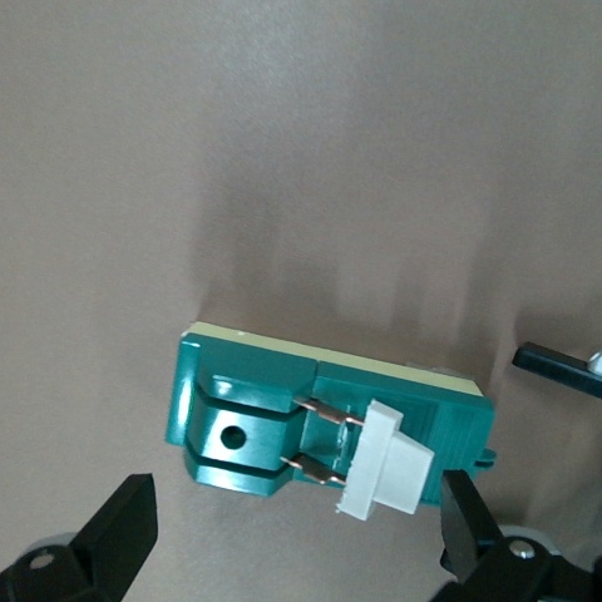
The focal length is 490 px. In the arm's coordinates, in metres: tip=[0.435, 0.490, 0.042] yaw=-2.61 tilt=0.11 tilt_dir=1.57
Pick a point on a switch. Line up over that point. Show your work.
Switch: pixel (304, 420)
Spot straight below the gripper: (300, 473)
Offset right in the picture ≈ 0.001 m
Offset up in the picture ≈ 0.018 m
Picture right, in the arm's axes = (cos(yaw), sin(yaw)) = (cos(-2.61), sin(-2.61)) = (-0.862, -0.507)
Picture up, in the arm's axes = (-sin(yaw), cos(yaw)) = (0.507, -0.862)
Move = offset right · picture right + offset up · picture up = 0.001 · (-0.862, -0.507) + 0.018 · (0.507, -0.862) = (0.008, -0.016) m
Target = tip + move = (0.435, 0.490) + (0.008, -0.016) = (0.443, 0.474) m
Length of the move = √(0.008² + (-0.016)²) = 0.018 m
Lined up to begin with (within 0.02 m)? 0.018 < 0.02, so yes
